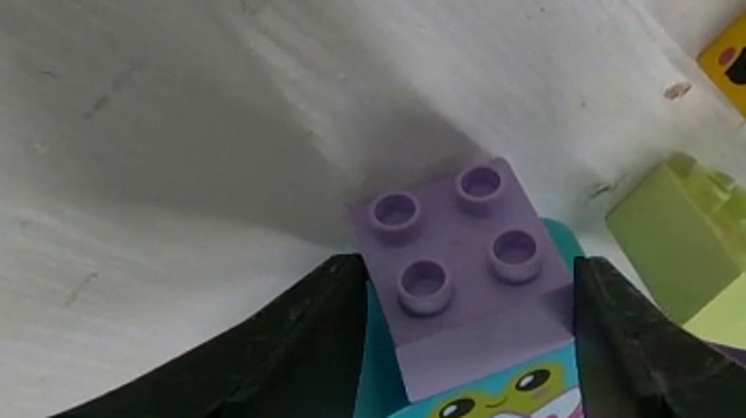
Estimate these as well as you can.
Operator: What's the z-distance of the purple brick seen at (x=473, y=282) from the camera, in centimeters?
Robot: 13.8
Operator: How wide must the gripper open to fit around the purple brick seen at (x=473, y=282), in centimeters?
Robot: 3.0
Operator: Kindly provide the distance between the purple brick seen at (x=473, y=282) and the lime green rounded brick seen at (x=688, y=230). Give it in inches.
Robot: 2.0
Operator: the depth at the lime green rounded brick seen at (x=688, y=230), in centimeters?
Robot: 16.6
